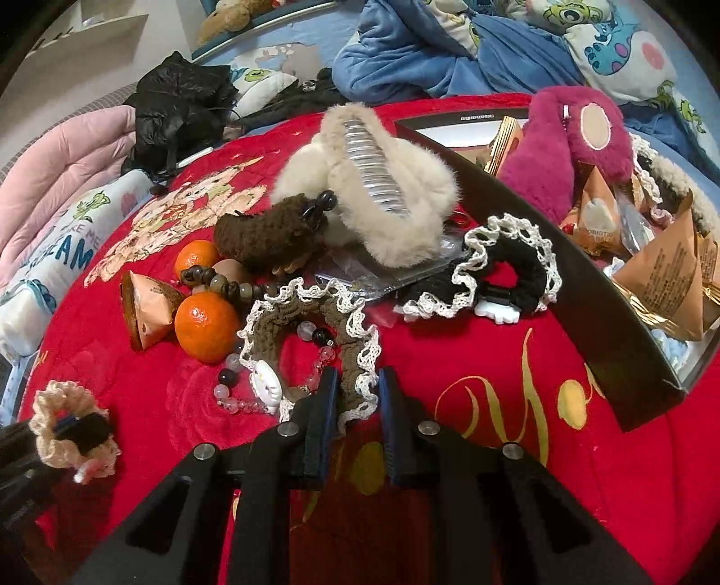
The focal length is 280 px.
What distance is there between point [272, 148] and the triangular orange packet at [146, 310] (inches)? 17.2
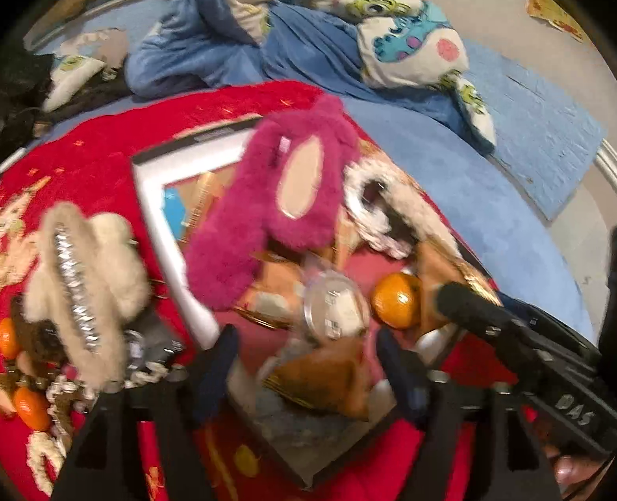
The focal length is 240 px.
What distance is there between point [200, 361] and point [165, 346] (inches)? 2.4
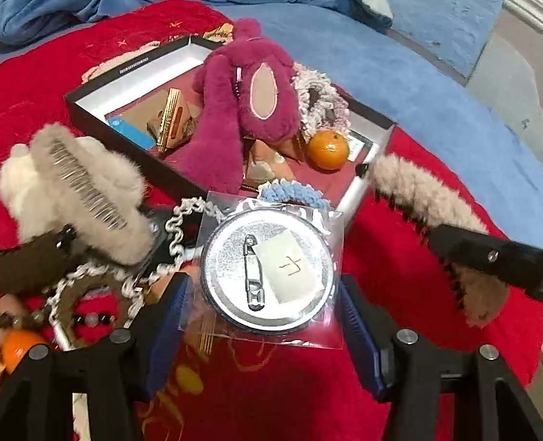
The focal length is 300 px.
What distance is there between the dark brown fuzzy clip at [15, 264] and point [223, 225] (inches)? 6.2
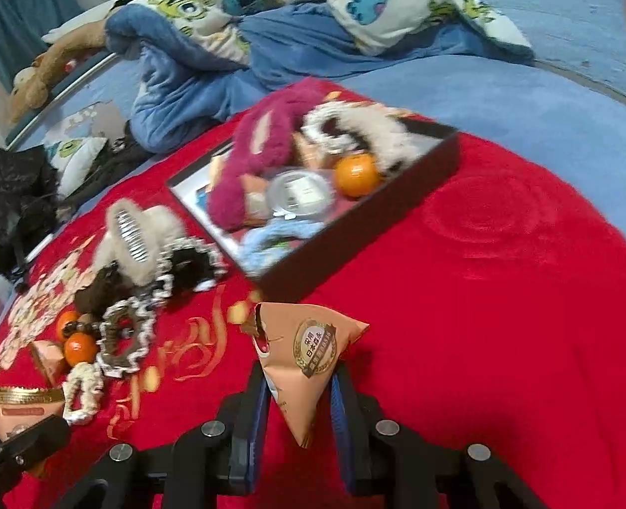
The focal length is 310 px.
What distance is there between the orange at [356, 174] and the dark tray at [370, 212] (inches)? 2.0
